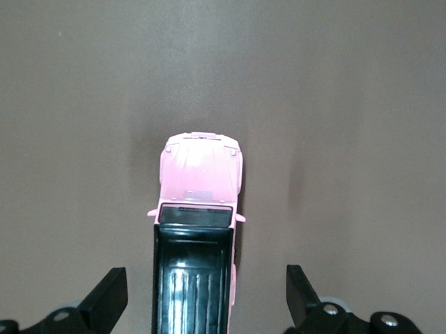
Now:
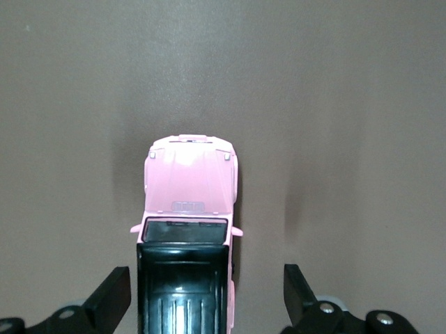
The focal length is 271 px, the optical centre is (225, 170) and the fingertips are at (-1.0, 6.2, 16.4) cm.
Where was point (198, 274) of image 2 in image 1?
[207, 252]
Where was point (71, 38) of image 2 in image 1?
[97, 44]
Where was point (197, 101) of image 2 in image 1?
[207, 103]
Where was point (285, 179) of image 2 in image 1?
[284, 174]
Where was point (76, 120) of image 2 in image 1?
[99, 116]
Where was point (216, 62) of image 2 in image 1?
[225, 69]
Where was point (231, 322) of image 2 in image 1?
[232, 300]
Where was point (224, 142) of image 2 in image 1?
[231, 139]
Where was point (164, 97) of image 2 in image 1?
[178, 98]
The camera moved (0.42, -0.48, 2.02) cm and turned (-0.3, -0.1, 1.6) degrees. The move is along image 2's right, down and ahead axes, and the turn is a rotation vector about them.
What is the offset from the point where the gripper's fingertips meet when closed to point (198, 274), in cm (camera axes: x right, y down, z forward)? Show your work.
In image 1: (207, 252)
Lens distortion: small
With the camera's turn undone = (207, 252) rotated by (0.3, 0.1, -1.6) degrees = (210, 251)
Disparity in y = 251 - 274 = -23 px
Pixels from centre = 251 - 170 = 81 px
Depth = (focal length * move down - pixels from centre * move ahead) / disparity = (271 * (-0.48) - 81 * 2.02) / (-23) = (-130.08 - 163.62) / (-23) = -293.7 / (-23) = 12.8 cm
Right of the camera = (x - centre x) * depth / focal length = (198 - 225) * 12.8 / 271 = -1.3 cm
Down from the camera = (y - centre y) * depth / focal length = (274 - 170) * 12.8 / 271 = 4.9 cm
Offset = (right, down, depth) - fingertips = (-1.3, 4.9, 12.8) - (-1.0, 6.2, 16.4) = (-0.3, -1.3, -3.6) cm
Between the fingers? maybe
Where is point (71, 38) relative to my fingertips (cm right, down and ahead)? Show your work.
In image 1: (97, 44)
Lens distortion: small
With the camera's turn undone = (97, 44) rotated by (0.3, 0.1, -1.6) degrees = (94, 46)
Disparity in x = 94 - 71 = 23 px
Pixels from centre = 94 - 225 = -131 px
Depth = (focal length * move right - pixels from centre * move ahead) / disparity = (271 * 0.42 - (-131) * 2.02) / 23 = (113.82 - (-264.62)) / 23 = 378.44 / 23 = 16.5 cm
Right of the camera = (x - centre x) * depth / focal length = (71 - 225) * 16.5 / 271 = -9.4 cm
Down from the camera = (y - centre y) * depth / focal length = (38 - 170) * 16.5 / 271 = -8.0 cm
Offset = (right, down, depth) - fingertips = (-9.4, -8.0, 16.5) - (-1.0, 6.2, 16.4) = (-8.4, -14.2, 0.1) cm
Between the fingers? no
